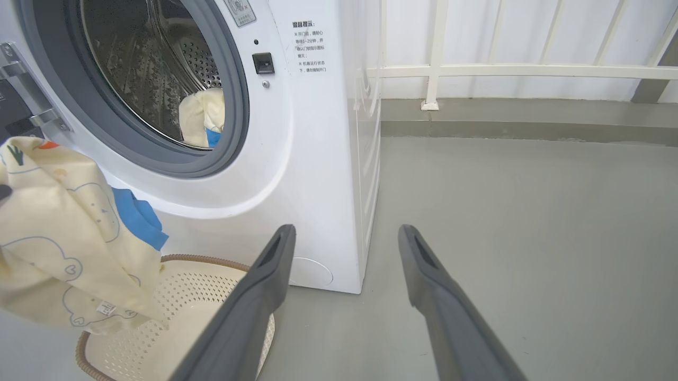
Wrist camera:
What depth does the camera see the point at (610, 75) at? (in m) 0.863 m
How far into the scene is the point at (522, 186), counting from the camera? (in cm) 75.5 cm
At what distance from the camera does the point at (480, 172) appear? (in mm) 830 mm
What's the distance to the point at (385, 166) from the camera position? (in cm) 90.1 cm
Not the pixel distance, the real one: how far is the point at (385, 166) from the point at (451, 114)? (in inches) 15.1 in
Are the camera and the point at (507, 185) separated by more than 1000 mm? No
